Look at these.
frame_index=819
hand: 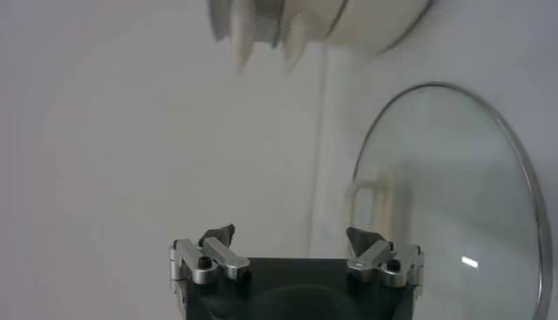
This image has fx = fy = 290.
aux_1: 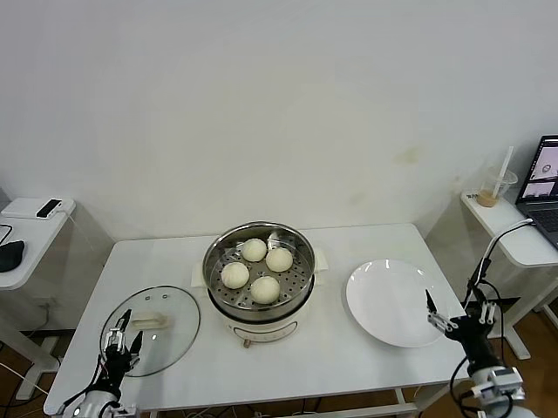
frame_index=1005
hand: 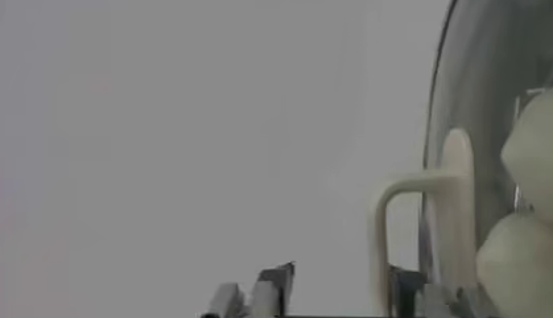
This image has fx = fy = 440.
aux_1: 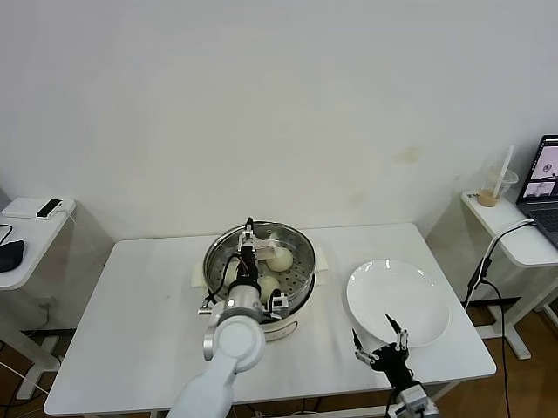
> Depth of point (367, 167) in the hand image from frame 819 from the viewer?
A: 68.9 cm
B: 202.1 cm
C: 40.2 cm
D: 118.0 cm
C
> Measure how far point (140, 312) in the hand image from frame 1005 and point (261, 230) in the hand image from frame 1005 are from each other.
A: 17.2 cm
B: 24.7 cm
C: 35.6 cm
A
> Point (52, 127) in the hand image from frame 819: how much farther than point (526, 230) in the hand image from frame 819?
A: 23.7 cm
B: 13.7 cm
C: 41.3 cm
C
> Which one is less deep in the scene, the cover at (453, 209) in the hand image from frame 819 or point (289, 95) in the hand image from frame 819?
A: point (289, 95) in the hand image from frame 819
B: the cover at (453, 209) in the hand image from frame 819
B
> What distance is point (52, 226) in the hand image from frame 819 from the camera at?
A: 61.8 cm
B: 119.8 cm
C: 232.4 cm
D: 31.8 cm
A
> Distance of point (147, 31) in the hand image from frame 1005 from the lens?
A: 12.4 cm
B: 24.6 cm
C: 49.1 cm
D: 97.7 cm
C
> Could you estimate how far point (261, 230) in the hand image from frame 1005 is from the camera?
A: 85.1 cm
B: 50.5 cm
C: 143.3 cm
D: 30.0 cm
B
